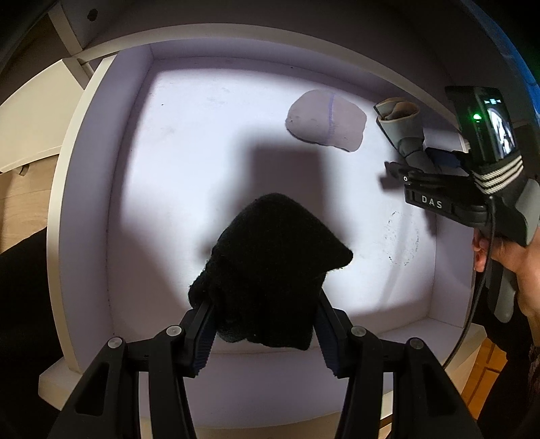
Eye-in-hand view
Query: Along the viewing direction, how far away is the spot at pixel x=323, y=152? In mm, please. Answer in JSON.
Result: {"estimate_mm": 208}
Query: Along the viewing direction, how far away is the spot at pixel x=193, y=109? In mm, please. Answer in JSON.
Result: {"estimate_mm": 182}
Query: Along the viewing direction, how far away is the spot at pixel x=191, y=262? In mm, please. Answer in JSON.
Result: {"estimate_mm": 182}
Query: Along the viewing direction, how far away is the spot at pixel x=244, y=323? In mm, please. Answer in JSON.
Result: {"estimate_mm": 94}
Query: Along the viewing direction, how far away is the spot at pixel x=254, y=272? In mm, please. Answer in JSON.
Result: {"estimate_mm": 94}
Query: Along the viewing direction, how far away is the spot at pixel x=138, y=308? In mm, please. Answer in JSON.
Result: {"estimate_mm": 172}
